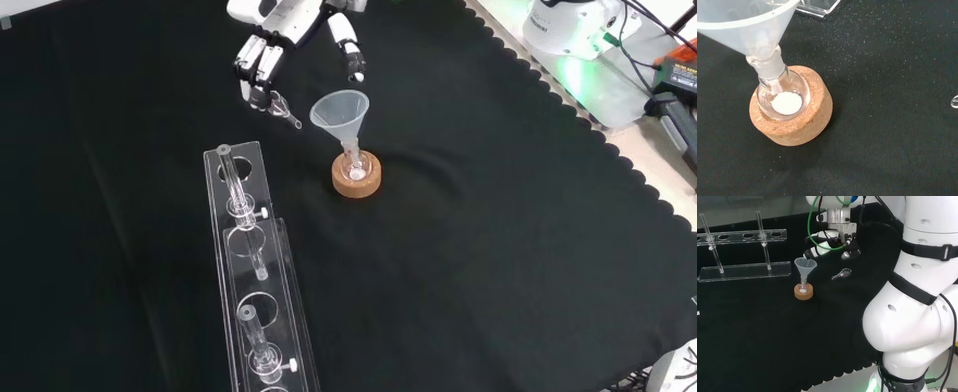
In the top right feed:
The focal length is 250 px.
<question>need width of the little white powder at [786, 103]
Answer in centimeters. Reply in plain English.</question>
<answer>Probably around 2.3 cm.</answer>
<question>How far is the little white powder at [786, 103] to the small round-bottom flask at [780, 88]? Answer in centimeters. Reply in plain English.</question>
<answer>The distance is about 1.7 cm.</answer>
